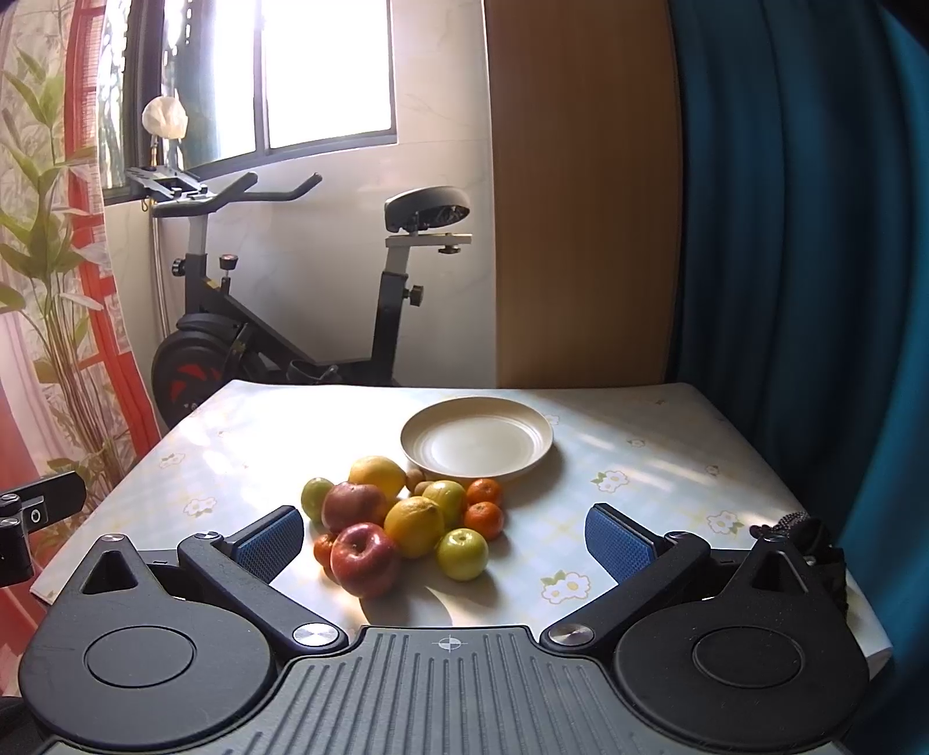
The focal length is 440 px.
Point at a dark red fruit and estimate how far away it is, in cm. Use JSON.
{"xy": [352, 506], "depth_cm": 39.4}
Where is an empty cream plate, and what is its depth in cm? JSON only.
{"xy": [476, 439], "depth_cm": 57.9}
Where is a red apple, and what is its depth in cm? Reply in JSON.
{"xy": [364, 558], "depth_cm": 33.6}
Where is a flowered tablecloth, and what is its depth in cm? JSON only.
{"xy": [639, 465], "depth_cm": 50.3}
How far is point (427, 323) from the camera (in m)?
1.35
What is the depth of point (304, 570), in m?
0.39
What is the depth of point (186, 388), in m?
1.17
